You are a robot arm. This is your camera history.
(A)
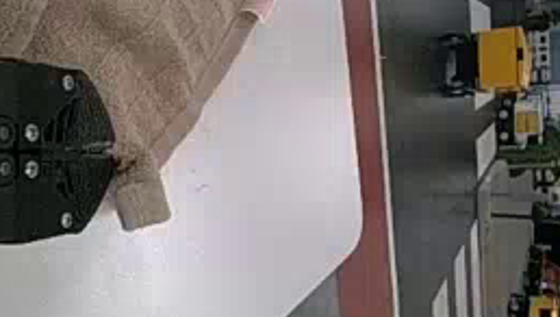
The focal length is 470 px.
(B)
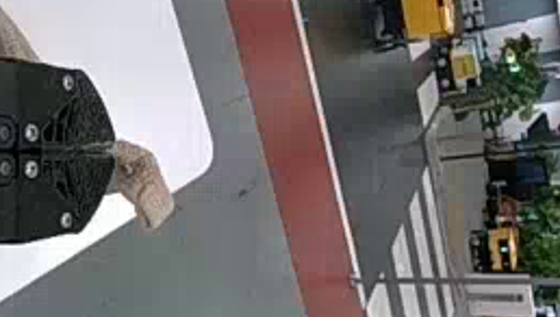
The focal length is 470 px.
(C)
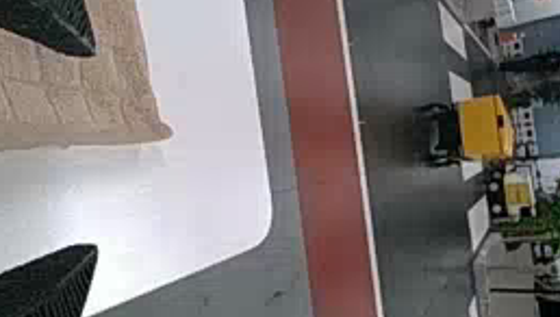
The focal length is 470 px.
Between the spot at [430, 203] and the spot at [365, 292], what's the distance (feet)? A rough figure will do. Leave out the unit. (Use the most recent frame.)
7
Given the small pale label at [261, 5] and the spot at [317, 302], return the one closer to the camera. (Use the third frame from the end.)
small pale label at [261, 5]
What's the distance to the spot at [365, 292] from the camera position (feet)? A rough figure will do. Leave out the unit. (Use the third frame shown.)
9
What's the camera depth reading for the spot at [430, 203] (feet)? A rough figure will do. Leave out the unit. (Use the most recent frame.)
15
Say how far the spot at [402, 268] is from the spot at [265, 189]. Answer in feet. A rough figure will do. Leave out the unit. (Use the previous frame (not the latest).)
9
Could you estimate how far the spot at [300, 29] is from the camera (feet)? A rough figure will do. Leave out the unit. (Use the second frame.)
10
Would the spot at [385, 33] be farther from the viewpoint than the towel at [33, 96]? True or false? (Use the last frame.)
true
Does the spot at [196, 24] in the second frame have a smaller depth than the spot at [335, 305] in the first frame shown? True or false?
true
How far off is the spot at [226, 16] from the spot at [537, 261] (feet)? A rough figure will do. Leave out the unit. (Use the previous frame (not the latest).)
31
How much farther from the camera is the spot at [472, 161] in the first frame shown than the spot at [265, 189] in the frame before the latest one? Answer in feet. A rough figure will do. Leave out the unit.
12
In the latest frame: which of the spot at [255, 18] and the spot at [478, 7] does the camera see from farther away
spot at [478, 7]
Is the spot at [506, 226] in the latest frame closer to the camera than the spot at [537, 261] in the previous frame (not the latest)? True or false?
true
